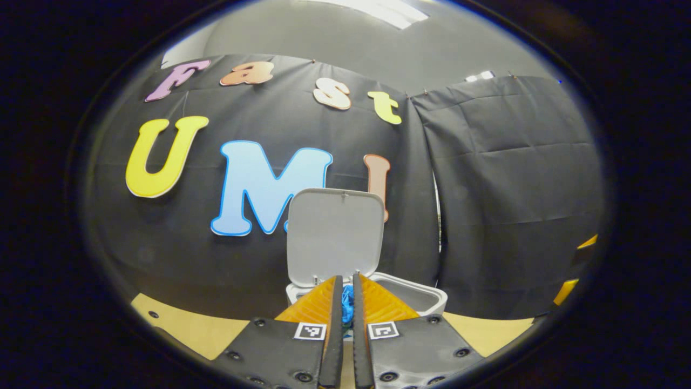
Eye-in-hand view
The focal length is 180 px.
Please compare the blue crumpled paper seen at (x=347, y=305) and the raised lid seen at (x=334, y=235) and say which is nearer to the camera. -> The nearer one is the blue crumpled paper.
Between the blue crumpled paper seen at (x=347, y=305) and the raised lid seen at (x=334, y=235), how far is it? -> It comes to 21.4 cm.
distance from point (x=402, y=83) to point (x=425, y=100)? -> Looks like 31.2 cm.
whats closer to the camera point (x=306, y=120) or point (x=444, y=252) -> It's point (x=306, y=120).
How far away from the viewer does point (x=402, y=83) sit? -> Around 111.6 cm.
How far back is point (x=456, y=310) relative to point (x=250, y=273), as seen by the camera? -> Around 17.2 cm deeper.
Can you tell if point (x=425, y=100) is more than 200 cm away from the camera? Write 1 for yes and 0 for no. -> 0
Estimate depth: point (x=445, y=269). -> Point (x=445, y=269) sits about 76.8 cm away.
